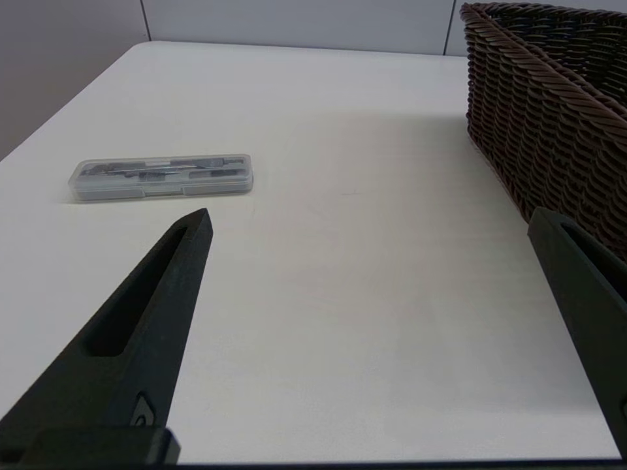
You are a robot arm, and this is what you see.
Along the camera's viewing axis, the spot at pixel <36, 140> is 38.3 cm out.
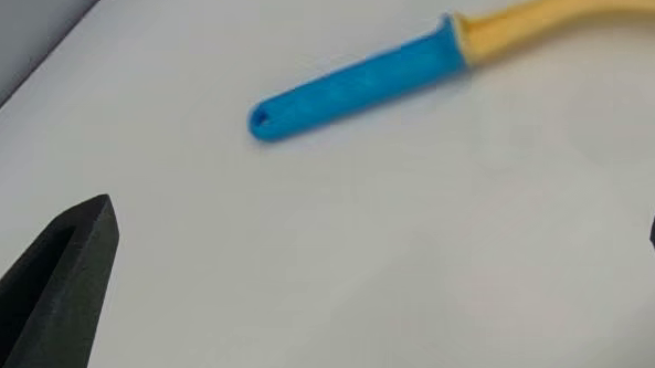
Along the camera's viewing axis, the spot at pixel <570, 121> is 21.9 cm out.
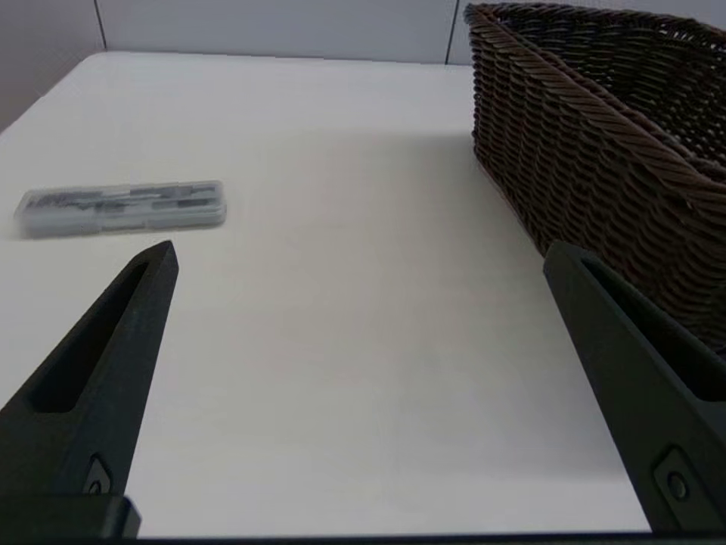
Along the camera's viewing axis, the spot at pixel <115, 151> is 37.8 cm out.
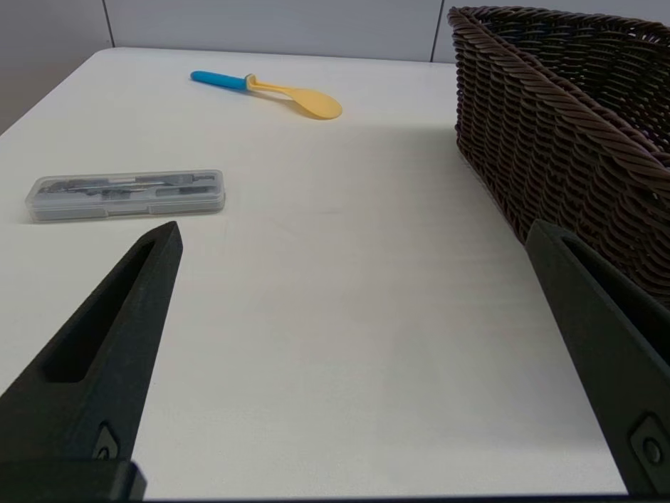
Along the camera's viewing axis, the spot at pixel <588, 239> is 24.3 cm out.
